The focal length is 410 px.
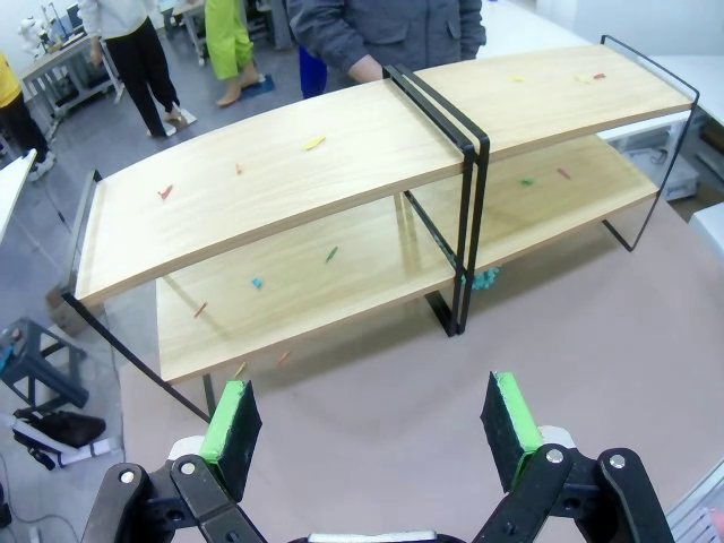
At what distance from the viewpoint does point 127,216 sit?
385mm

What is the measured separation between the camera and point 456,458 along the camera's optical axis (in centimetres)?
52.0

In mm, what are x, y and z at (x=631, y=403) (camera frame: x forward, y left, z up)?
(519, -415, -193)

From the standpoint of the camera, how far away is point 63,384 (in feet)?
4.681

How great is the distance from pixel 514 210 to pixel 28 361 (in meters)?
1.813

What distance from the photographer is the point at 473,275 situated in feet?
1.636

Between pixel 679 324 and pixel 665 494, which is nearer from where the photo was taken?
pixel 665 494

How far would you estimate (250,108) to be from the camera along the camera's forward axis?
2639 millimetres

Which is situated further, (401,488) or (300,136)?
(401,488)

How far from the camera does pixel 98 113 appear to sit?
3337 millimetres

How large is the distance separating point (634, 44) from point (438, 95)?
6.138ft

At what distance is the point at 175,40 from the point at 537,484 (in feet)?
18.247

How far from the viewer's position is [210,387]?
2.046 feet

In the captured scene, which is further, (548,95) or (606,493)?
(548,95)

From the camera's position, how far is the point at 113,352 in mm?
1654

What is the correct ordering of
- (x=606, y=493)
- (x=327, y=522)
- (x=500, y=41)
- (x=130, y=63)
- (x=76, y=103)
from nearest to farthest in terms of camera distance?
(x=606, y=493)
(x=327, y=522)
(x=500, y=41)
(x=130, y=63)
(x=76, y=103)

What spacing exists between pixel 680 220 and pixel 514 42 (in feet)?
3.080

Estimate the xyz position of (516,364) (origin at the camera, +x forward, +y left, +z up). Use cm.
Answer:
(58.9, -23.5, -13.3)

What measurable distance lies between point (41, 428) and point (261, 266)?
4.868ft

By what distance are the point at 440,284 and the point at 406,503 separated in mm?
297

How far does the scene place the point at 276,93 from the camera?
2.725 metres

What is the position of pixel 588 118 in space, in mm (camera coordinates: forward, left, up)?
(391, -255, 180)

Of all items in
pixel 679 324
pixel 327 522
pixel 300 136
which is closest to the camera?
pixel 300 136
